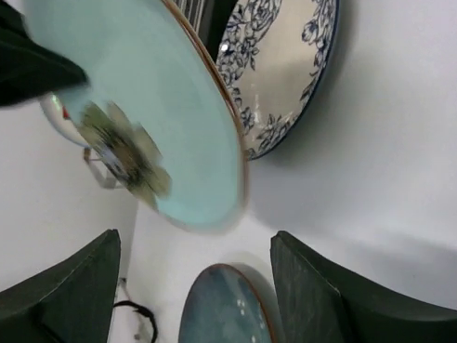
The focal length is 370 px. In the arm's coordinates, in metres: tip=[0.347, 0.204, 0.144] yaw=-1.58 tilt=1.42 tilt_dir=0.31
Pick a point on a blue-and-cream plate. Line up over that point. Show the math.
Blue-and-cream plate: pixel (277, 41)
Going straight down, the gripper lands at: (433, 260)
Error right in the image: about -0.101 m
Error up in the image: about 0.238 m
Image right, in the arm's axes = (cos(yaw), sin(yaw)) = (cos(-1.58), sin(-1.58)) = (-0.009, -1.000)
Image up, in the arm's axes = (-sin(yaw), cos(yaw)) = (1.000, -0.009)
Move = error right * image right + error up * image up = -0.101 * (-0.009, -1.000) + 0.238 * (1.000, -0.009) = (0.239, 0.099) m
New position = tip + move = (0.347, 0.204) + (0.239, 0.099) = (0.586, 0.303) m
Length of the move = sqrt(0.239^2 + 0.099^2) = 0.259 m
Lined up before moving (within 0.02 m)? 0.259 >= 0.02, so no
